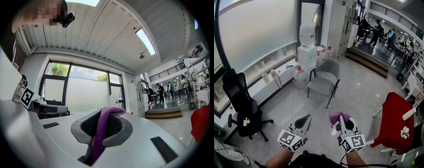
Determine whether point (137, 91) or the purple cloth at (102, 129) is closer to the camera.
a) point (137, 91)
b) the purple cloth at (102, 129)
b
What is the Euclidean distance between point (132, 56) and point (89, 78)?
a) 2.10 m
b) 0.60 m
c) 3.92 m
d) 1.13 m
a
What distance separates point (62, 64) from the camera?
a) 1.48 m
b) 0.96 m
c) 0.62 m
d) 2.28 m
a
